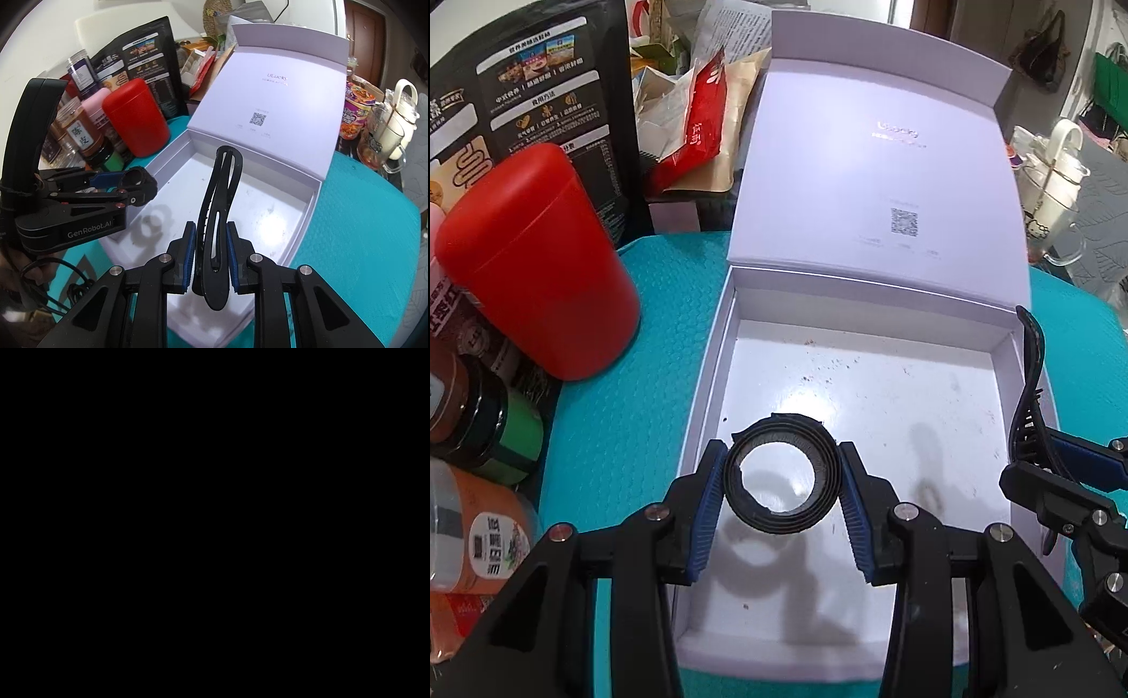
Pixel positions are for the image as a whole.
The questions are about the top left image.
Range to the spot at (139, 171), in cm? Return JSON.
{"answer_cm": 17.1}

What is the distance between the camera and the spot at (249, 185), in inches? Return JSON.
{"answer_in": 9.4}

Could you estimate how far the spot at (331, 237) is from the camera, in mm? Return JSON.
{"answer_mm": 167}

